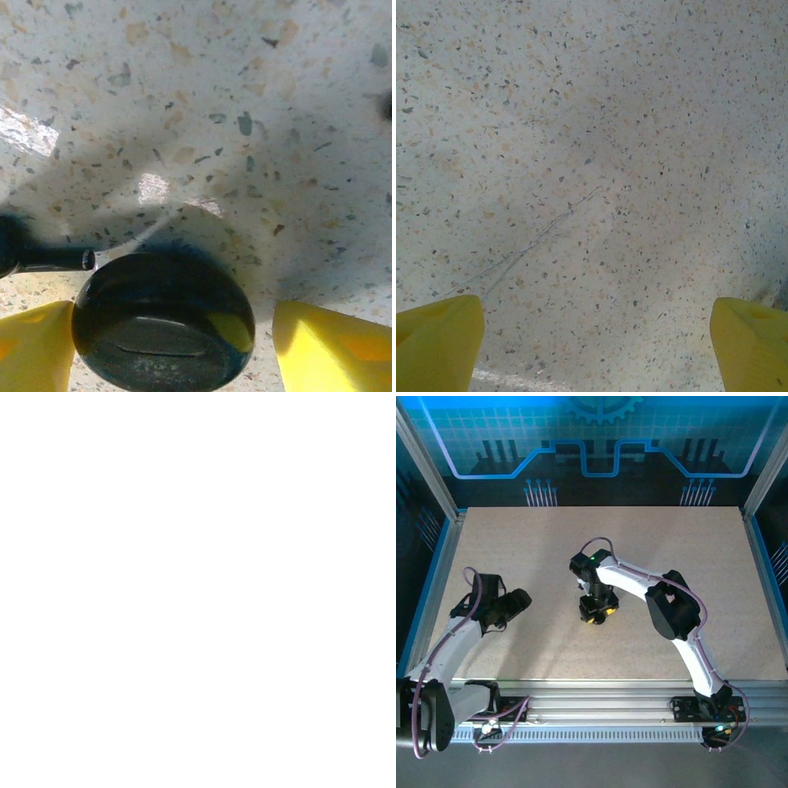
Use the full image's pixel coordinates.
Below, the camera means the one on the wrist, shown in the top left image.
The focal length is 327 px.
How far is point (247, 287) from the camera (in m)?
0.094
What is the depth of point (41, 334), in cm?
7.1
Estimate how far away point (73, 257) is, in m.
0.088
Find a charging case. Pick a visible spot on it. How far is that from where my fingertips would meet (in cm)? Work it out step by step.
Where the fingertips would meet: at (174, 316), depth: about 9.3 cm
Charging case: at (161, 325), depth: about 7.3 cm
Ahead = object depth - fingertip depth = 7.3 - 9.3 = -2.0 cm
Right of the fingertips: about -0.3 cm
Down from the fingertips: about -0.5 cm
Straight-line distance = sqrt(ahead^2 + right^2 + down^2) = sqrt((-2.0)^2 + (-0.3)^2 + (-0.5)^2) = 2.1 cm
